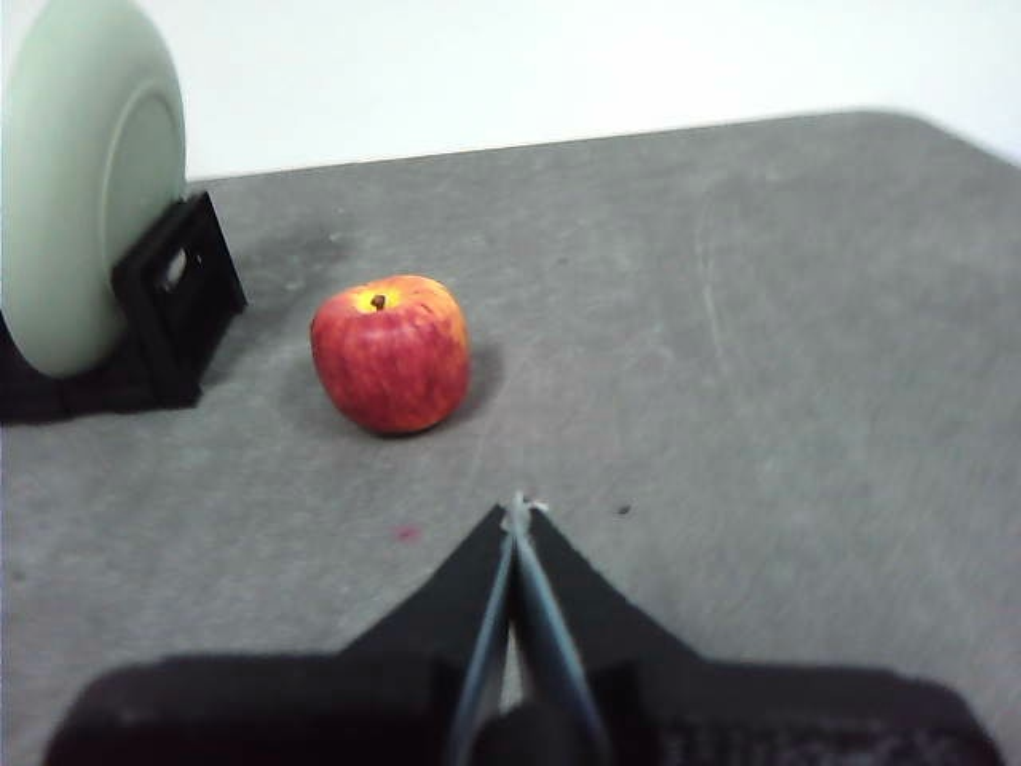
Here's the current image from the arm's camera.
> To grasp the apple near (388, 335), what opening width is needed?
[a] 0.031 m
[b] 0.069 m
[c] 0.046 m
[b] 0.069 m
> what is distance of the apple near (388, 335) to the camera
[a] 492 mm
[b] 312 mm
[b] 312 mm
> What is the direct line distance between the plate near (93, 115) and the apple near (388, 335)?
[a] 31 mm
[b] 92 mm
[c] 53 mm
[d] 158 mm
[d] 158 mm
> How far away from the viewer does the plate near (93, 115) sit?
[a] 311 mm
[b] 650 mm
[a] 311 mm
